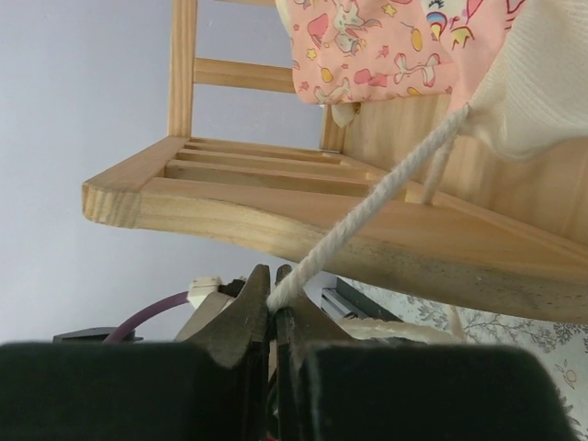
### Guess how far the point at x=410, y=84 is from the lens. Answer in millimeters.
289 mm

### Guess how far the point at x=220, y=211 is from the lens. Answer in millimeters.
150 mm

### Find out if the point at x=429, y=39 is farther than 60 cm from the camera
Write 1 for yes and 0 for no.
0

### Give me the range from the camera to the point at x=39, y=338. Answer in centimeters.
76.7 cm

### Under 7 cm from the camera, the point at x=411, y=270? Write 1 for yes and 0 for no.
0

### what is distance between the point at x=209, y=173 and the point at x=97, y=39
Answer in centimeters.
69.0 cm

